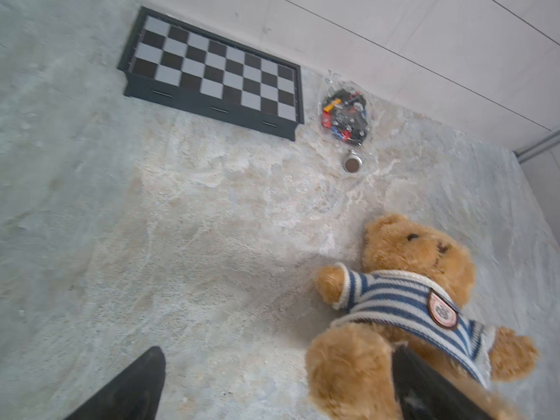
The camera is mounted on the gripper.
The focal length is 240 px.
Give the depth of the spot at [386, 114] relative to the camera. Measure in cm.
roughly 52.9cm

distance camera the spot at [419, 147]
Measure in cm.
roughly 52.2cm

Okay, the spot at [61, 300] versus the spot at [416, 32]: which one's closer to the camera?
the spot at [61, 300]

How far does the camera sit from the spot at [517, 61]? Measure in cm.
roughly 52.3cm

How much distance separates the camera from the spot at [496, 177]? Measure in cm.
roughly 59.0cm

